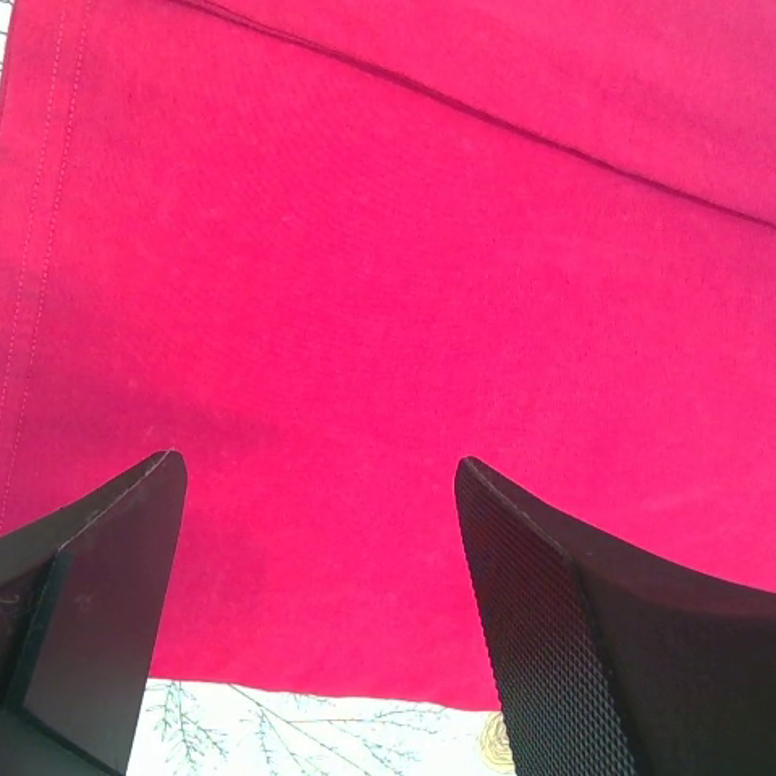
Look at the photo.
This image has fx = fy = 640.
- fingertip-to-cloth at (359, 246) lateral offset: Right 0.015 m.
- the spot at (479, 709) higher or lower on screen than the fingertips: Lower.
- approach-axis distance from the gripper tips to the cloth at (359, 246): 0.102 m.
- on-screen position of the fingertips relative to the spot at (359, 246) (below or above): Below.
